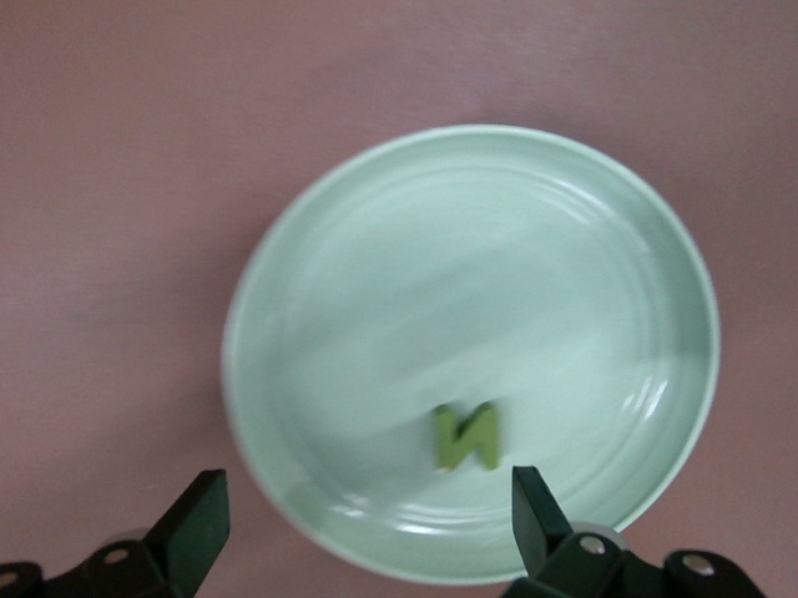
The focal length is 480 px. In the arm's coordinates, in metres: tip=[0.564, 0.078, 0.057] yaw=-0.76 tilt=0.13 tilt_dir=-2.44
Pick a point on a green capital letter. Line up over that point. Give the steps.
Green capital letter: at (478, 432)
Spot straight below the gripper: (378, 401)
Offset right in the image ≈ 0.045 m
Offset up in the image ≈ -0.014 m
Image right, in the arm's axes = (cos(yaw), sin(yaw)) = (cos(-0.76), sin(-0.76)) = (0.725, -0.689)
Image up, in the arm's axes = (-sin(yaw), cos(yaw)) = (0.689, 0.725)
Move = offset right · image right + offset up · image up = 0.045 · (0.725, -0.689) + (-0.014) · (0.689, 0.725) = (0.023, -0.041) m
New position = tip + move = (0.564, 0.078) + (0.023, -0.041) = (0.587, 0.037) m
Length of the move = √(0.023² + (-0.041)²) = 0.047 m
Lined up already (within 0.02 m)? 0.047 ≥ 0.02, so no
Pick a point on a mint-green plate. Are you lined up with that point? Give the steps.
Mint-green plate: at (466, 267)
Spot straight below the gripper: (378, 401)
Offset right in the image ≈ 0.038 m
Offset up in the image ≈ 0.061 m
Image right, in the arm's axes = (cos(yaw), sin(yaw)) = (cos(-0.76), sin(-0.76)) = (0.725, -0.689)
Image up, in the arm's axes = (-sin(yaw), cos(yaw)) = (0.689, 0.725)
Move = offset right · image right + offset up · image up = 0.038 · (0.725, -0.689) + 0.061 · (0.689, 0.725) = (0.070, 0.018) m
New position = tip + move = (0.564, 0.078) + (0.070, 0.018) = (0.634, 0.096) m
Length of the move = √(0.070² + 0.018²) = 0.072 m
Lined up (within 0.02 m)? 0.072 ≥ 0.02, so no
